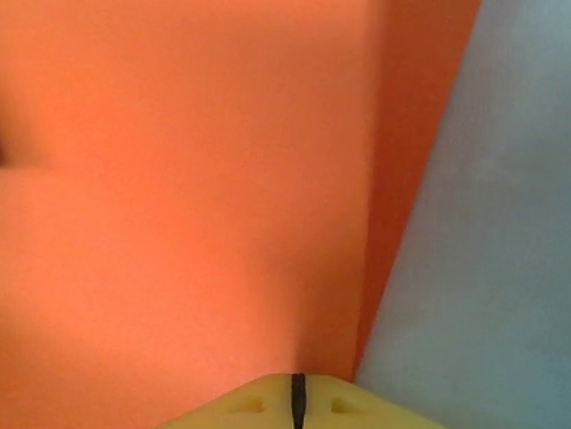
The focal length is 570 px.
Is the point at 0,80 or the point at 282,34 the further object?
the point at 0,80

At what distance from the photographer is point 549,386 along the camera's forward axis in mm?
78

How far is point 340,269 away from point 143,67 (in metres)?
0.049

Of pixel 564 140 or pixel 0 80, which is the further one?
pixel 0 80

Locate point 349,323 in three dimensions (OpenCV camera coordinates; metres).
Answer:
(0.010, 0.017, 0.089)

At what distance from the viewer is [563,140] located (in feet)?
0.242

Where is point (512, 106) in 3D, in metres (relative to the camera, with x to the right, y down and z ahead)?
(0.031, -0.015, 0.076)

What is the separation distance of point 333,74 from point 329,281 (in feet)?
0.103

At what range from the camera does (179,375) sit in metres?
0.106

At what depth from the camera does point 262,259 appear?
94 mm

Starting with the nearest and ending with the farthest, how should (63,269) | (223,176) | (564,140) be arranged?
(564,140) < (223,176) < (63,269)

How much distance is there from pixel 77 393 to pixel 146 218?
0.042 m

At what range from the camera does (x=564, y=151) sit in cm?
7.4

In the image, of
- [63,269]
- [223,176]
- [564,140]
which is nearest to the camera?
[564,140]

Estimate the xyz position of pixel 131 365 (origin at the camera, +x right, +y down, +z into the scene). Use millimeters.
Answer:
(-29, 29, 111)

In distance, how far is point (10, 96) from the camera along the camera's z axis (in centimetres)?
11.6

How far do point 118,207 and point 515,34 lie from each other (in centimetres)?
7.3

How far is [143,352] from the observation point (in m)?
0.109

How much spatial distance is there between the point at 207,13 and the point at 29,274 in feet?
0.221

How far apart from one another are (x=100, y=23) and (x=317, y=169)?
1.95 inches

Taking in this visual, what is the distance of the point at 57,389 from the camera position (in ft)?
0.397

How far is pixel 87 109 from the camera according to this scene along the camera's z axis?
10.7cm
